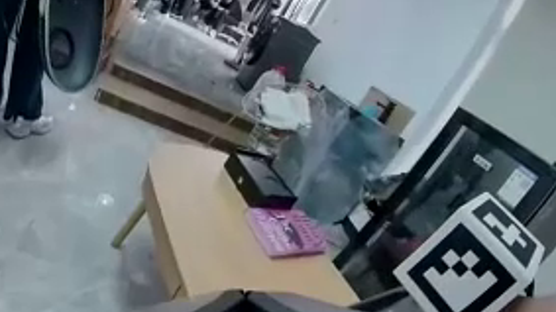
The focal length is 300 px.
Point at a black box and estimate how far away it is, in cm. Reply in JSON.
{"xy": [262, 189], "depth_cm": 89.4}
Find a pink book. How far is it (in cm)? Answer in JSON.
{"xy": [287, 234], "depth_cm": 83.1}
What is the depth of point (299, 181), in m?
2.004
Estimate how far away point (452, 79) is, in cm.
175.5
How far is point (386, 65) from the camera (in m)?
2.394
